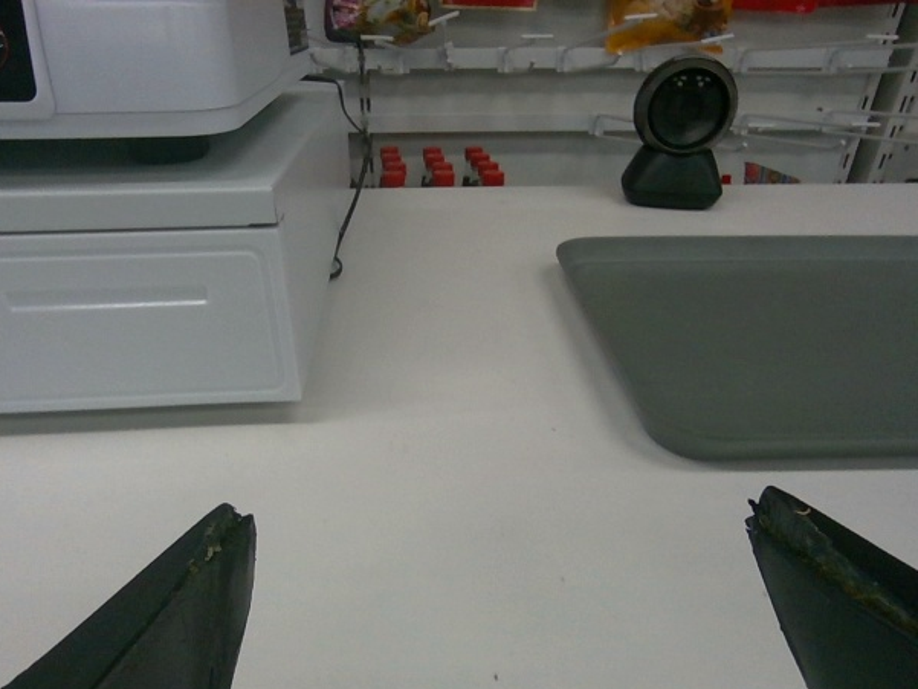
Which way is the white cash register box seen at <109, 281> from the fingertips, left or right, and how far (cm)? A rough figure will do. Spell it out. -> left fourteen centimetres
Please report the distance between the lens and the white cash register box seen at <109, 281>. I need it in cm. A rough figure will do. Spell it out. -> twenty-four centimetres
